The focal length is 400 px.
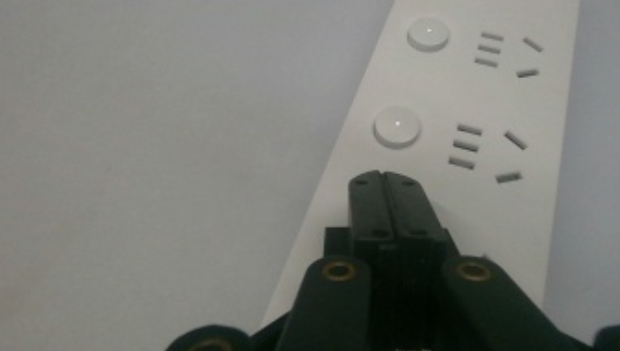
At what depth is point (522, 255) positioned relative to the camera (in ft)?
0.35

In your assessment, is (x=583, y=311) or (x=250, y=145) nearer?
(x=583, y=311)

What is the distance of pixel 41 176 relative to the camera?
7.09 inches

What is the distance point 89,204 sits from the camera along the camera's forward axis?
172 millimetres

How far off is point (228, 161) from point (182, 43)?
0.239 feet

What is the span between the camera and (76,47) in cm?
21.0

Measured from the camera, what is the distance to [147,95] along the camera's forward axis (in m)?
0.19

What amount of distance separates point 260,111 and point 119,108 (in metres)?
0.07

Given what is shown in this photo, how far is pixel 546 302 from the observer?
5.04 inches

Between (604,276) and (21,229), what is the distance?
221mm

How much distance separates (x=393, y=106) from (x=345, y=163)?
0.03 meters

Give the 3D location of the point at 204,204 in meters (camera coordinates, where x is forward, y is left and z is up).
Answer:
(0.168, 0.043, -0.012)

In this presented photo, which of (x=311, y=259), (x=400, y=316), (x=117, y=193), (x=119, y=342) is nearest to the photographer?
(x=400, y=316)

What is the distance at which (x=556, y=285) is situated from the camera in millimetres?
130

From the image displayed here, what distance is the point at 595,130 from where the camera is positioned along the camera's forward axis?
0.15 m

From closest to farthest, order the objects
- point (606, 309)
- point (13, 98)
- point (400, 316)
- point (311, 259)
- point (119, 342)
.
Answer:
point (400, 316), point (311, 259), point (606, 309), point (119, 342), point (13, 98)

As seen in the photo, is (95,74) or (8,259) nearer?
(8,259)

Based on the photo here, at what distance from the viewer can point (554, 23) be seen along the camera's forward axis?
146 mm

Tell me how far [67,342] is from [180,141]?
0.09 metres

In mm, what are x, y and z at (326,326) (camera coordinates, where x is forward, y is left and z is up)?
(57, -2, -22)

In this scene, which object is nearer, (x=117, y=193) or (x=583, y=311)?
(x=583, y=311)

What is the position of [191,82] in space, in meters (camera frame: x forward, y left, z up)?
(0.196, 0.056, 0.044)

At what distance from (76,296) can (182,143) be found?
0.07m
